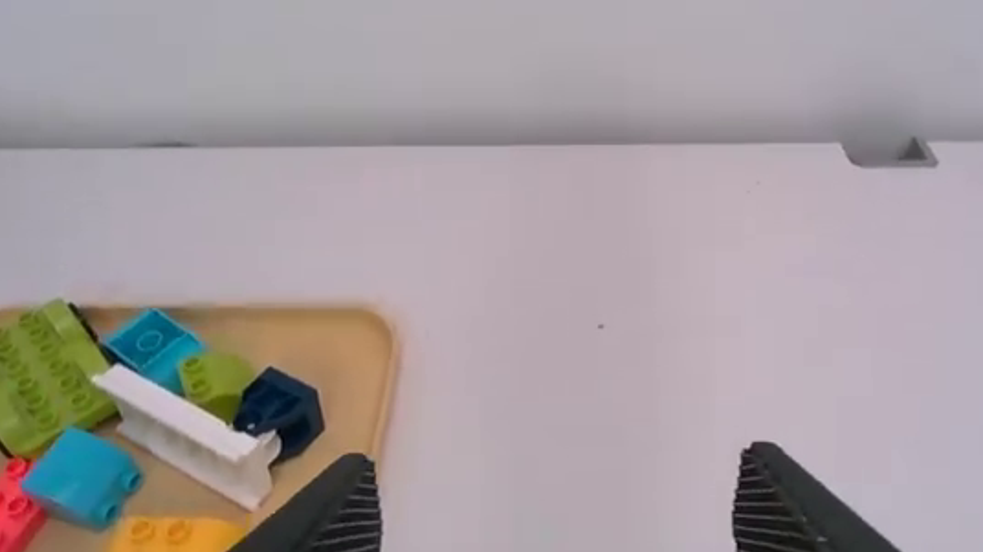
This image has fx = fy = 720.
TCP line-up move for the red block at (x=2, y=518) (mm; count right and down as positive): (-259, 196)
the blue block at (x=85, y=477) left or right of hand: left
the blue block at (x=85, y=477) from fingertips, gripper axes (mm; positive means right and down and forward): (-221, 179, 177)
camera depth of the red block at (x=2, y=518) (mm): 333
